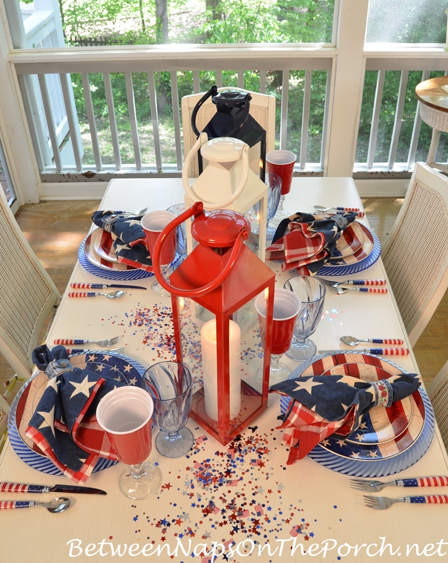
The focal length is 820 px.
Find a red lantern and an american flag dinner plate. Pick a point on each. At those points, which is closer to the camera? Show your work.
Red lantern: pixel (220, 319), depth ≈ 158.6 cm
American flag dinner plate: pixel (376, 428), depth ≈ 177.6 cm
Depths: 158.6 < 177.6
Closer to the camera: red lantern
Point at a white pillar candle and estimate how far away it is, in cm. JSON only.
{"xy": [214, 368], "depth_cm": 172.5}
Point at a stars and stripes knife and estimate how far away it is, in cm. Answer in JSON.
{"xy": [370, 351], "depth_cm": 198.6}
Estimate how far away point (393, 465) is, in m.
1.712
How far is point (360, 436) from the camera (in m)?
1.753
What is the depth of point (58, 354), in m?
1.894
